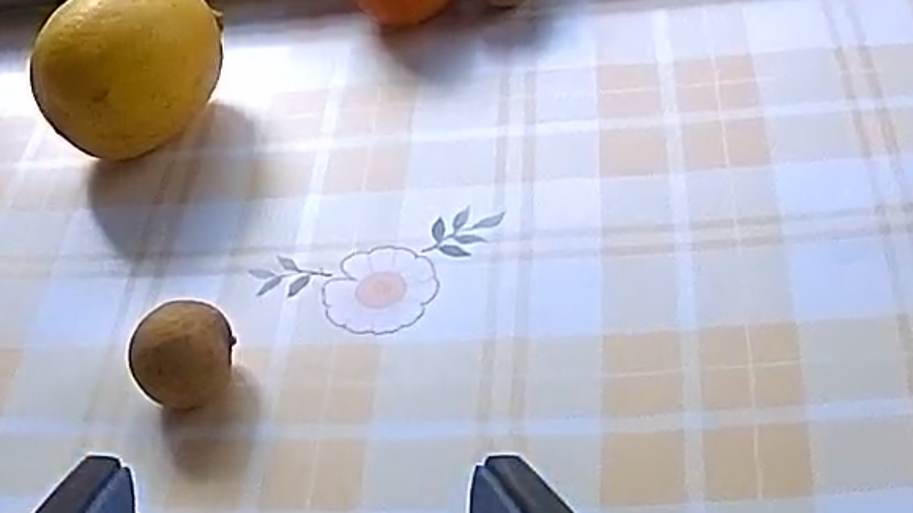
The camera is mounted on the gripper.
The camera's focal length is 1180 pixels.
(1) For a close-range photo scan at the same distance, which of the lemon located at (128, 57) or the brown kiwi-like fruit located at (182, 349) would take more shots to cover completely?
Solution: The lemon
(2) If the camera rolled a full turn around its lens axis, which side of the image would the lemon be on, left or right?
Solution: Left
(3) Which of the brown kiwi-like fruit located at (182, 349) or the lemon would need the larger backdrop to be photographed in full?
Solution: The lemon
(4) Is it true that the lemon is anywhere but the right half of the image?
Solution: Yes
